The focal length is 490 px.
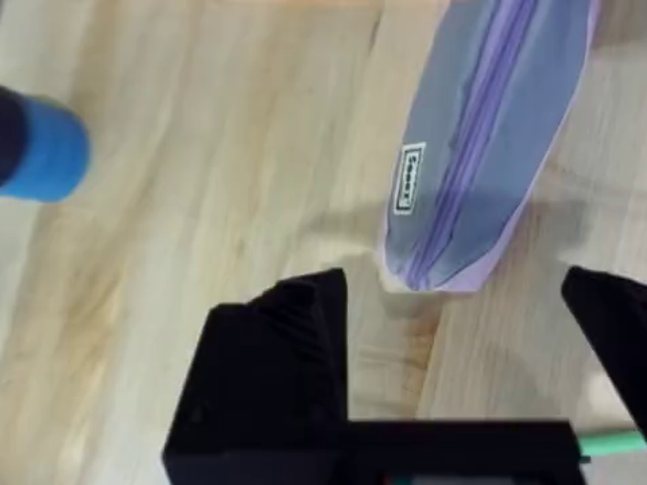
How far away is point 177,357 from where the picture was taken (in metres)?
0.360

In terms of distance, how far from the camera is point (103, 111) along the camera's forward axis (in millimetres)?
387

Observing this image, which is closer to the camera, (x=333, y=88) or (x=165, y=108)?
(x=333, y=88)

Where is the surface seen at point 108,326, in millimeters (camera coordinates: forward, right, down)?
(375, -161, 63)

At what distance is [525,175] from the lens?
0.881 feet

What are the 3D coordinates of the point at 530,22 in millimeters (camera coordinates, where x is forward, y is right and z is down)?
(229, 98, -104)

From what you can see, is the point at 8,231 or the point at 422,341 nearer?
the point at 422,341

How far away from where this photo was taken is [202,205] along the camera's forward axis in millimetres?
362

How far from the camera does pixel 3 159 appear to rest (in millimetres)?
324

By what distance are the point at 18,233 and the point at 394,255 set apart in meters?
0.310

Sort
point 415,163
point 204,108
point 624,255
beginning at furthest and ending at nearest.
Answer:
point 204,108 → point 624,255 → point 415,163

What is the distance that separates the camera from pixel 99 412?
37.2cm

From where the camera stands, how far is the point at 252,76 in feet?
1.174

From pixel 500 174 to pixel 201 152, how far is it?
0.216m

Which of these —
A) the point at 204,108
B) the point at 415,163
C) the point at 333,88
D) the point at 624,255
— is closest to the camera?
the point at 415,163

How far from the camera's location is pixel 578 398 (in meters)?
0.293

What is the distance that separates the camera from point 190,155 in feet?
1.202

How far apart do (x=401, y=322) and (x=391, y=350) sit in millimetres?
20

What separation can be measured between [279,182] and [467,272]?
14.5cm

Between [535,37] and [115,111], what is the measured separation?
0.303m

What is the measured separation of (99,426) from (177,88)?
0.849 feet

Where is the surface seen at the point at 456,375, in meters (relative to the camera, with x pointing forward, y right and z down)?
(0.311, 0.085, 0.085)

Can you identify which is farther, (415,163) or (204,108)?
(204,108)
